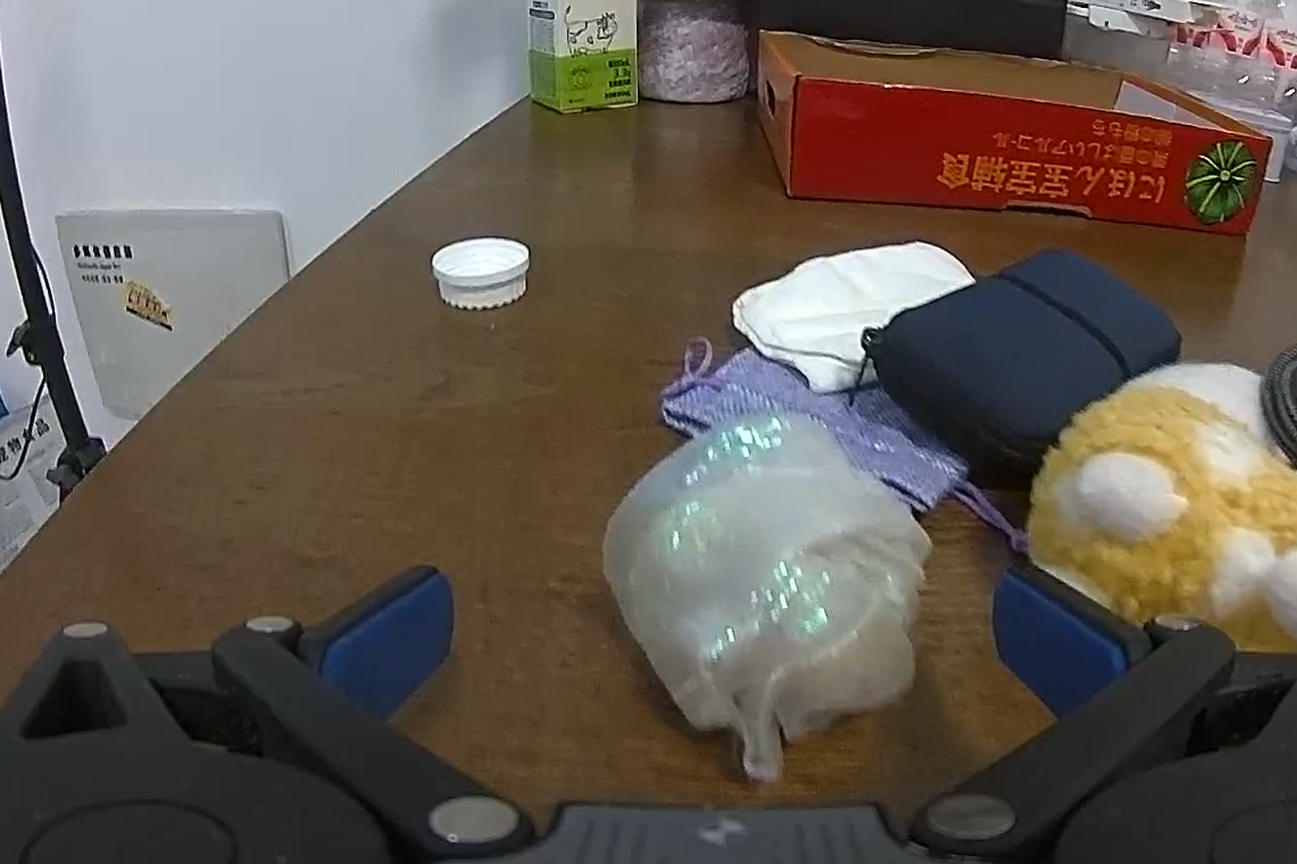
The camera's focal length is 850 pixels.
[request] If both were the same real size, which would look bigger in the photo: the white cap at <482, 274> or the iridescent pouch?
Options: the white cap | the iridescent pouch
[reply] the iridescent pouch
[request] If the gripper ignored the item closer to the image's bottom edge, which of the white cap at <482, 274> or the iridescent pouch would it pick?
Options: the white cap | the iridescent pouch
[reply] the white cap
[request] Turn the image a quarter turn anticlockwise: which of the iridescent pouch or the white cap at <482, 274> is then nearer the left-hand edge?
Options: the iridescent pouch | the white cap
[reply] the white cap
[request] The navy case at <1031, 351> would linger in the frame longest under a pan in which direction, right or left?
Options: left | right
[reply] right
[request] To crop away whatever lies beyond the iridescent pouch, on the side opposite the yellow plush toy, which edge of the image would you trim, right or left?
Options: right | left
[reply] left
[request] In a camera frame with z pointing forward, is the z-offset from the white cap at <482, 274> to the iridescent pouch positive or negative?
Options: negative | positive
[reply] negative
